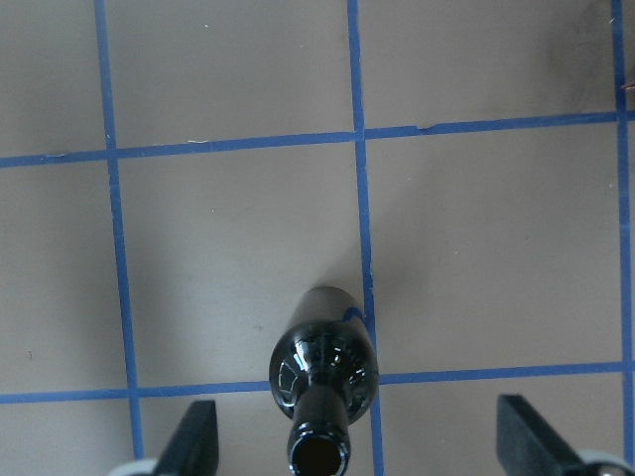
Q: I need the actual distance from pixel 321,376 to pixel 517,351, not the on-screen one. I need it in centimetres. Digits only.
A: 25.5
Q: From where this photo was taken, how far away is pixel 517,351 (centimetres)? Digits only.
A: 44.1
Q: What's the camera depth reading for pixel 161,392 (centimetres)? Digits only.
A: 45.6
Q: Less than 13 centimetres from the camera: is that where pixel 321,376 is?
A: no
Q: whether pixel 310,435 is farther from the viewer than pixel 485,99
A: no
